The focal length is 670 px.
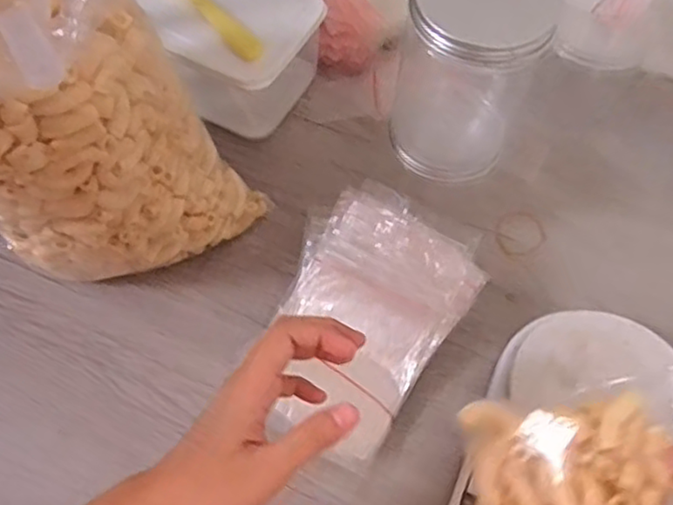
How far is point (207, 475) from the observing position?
318mm

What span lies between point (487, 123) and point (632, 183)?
209mm

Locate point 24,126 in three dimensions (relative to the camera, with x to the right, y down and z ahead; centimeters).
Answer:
(-18.4, -7.4, 38.0)

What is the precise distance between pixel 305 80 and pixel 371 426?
358mm

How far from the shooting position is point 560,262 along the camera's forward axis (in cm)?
62.8

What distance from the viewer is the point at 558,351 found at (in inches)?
21.02

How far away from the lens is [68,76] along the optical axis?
0.378m

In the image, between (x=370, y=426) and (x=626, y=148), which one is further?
(x=626, y=148)

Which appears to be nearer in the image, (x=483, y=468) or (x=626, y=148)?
(x=483, y=468)

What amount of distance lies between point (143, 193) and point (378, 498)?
11.19 inches

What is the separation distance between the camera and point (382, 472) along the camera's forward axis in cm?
51.0

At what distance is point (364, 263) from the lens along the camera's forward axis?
51.6 centimetres

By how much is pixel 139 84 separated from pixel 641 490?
379mm

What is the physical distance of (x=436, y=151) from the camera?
555mm

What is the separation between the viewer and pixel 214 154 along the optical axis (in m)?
0.562

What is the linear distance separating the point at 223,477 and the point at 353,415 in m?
0.068

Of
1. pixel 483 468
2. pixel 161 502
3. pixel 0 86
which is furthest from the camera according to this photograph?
pixel 483 468

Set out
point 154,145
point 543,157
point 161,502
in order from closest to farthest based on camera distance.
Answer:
point 161,502, point 154,145, point 543,157

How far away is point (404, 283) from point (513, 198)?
199 millimetres

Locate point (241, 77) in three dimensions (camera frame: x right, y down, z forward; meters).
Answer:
(-0.086, -0.159, 0.601)

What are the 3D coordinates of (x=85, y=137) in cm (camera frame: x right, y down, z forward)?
(-15.5, -7.1, 40.2)

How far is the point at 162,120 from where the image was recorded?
476 mm

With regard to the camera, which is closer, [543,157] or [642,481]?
[642,481]
